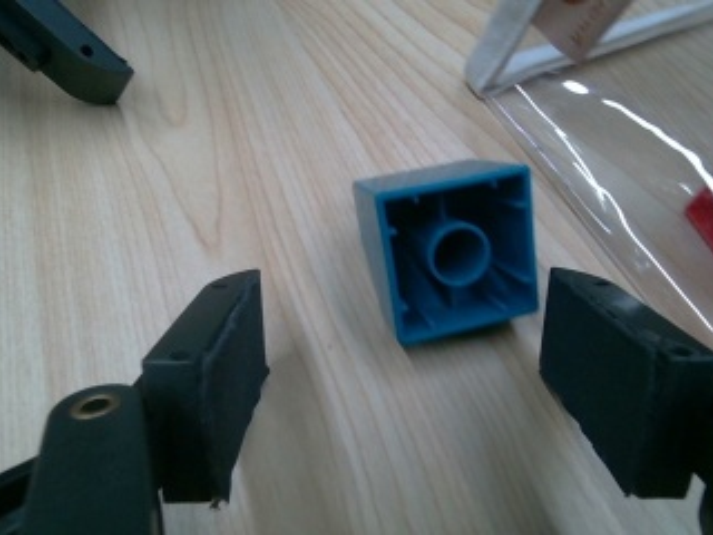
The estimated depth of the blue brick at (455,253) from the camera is 103 millimeters.
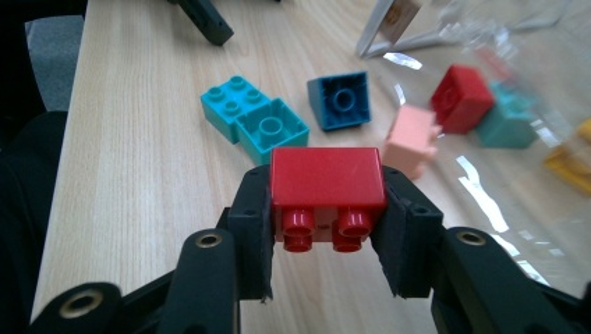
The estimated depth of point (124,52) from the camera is 238 millimeters.
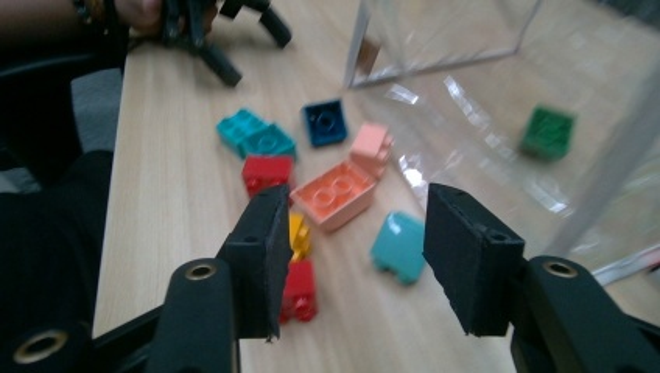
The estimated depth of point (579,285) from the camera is 61 millimeters.
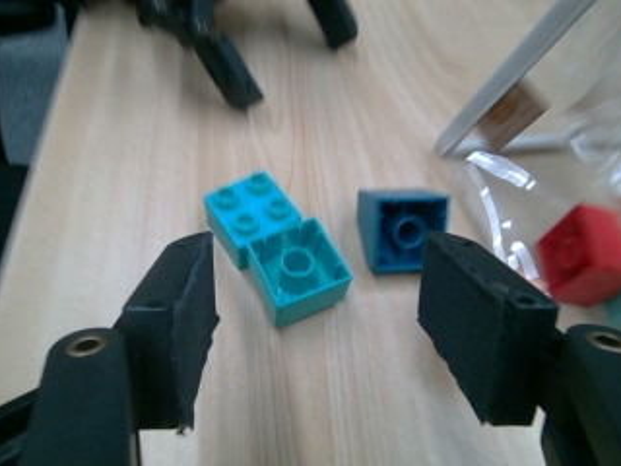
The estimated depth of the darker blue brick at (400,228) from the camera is 188 millimeters.
